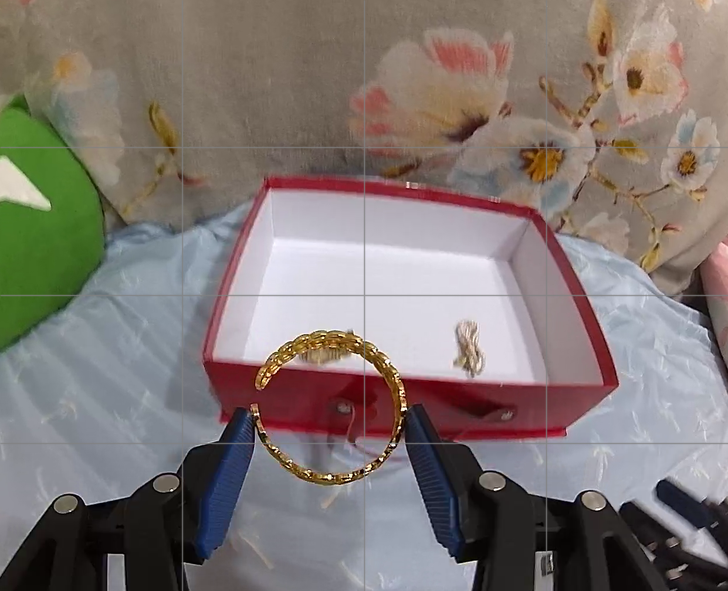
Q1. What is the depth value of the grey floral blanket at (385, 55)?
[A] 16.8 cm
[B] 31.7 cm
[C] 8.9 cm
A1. B

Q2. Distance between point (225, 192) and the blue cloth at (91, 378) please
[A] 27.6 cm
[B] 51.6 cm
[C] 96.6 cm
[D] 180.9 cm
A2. A

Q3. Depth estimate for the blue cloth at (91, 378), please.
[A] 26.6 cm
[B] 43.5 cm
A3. A

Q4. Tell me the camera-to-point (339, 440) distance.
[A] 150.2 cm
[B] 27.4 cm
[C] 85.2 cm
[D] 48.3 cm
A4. B

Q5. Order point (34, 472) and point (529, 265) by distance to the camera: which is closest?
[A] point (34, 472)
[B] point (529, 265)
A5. A

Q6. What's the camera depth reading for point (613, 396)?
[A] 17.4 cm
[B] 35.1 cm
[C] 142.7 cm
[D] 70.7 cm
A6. B

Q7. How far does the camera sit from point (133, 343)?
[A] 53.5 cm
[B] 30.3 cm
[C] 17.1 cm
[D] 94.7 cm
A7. B

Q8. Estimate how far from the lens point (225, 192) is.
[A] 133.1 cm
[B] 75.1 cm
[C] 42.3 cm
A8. C

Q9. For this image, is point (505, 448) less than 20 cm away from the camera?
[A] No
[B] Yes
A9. A

